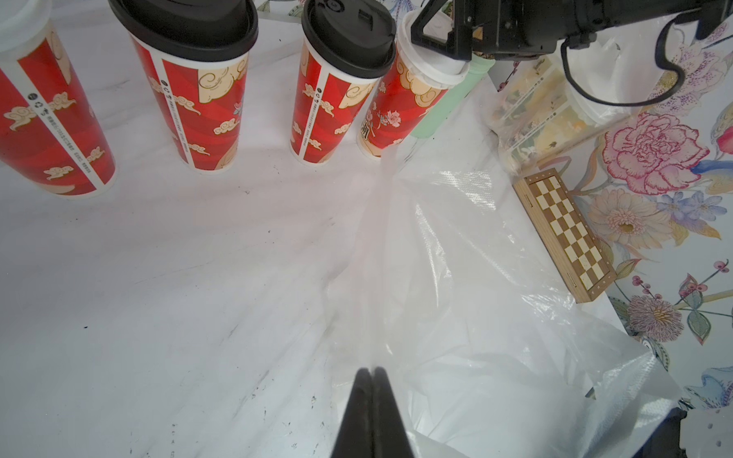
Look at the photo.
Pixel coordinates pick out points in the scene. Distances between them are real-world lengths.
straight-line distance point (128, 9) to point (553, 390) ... 60.2 cm
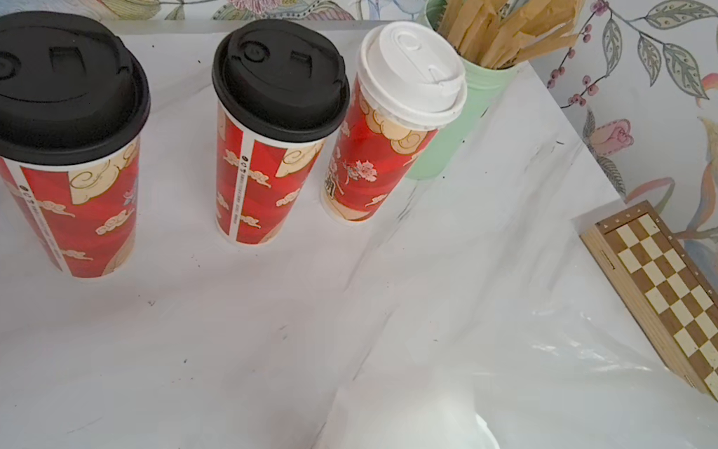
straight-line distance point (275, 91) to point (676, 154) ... 61.9 cm
